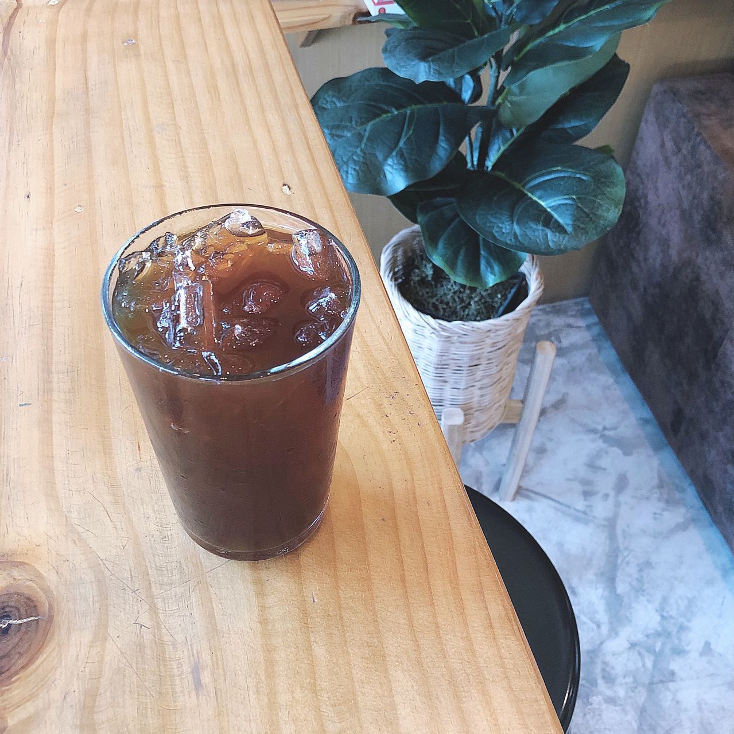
### Jaw opening for the glass of iced coffee at 237,366, in cm? Format: JSON
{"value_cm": 8.4}

### The tall drinking glass at 243,421 less wide than 10 cm? Format: JSON
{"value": true}

### Longest visible extent of the glass of iced coffee at 237,366, in cm? Format: JSON
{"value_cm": 13.6}

### If I set the tall drinking glass at 243,421 beside the glass rim at 248,375, which one is bigger? Format: JSON
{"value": "tall drinking glass"}

### What distance is the glass of iced coffee at 237,366 from the camera at, in cm? Format: JSON
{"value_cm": 41.2}

